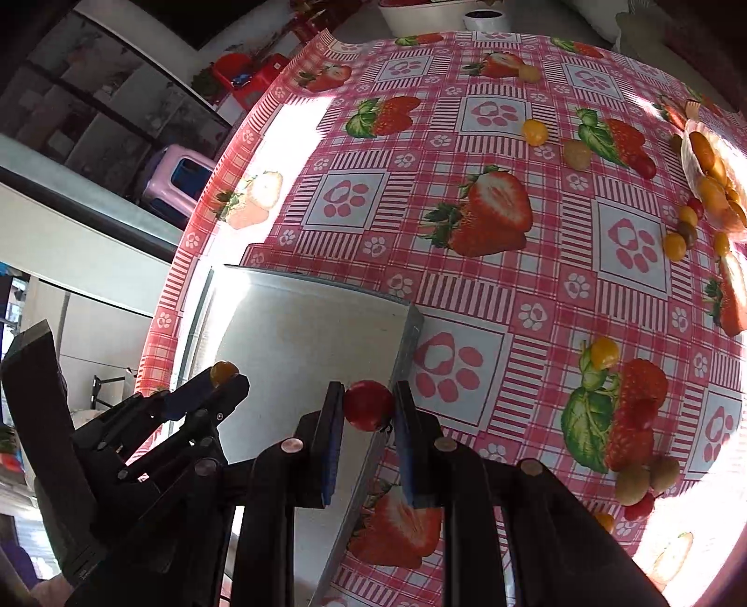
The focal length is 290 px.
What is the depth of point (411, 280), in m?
0.21
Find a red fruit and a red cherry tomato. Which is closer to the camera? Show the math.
Red fruit: pixel (499, 199), depth ≈ 19.1 cm
Red cherry tomato: pixel (367, 401), depth ≈ 10.9 cm
Compare the depths: 10.9 < 19.1
Closer: red cherry tomato
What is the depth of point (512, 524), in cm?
5.3
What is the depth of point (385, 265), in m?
0.22
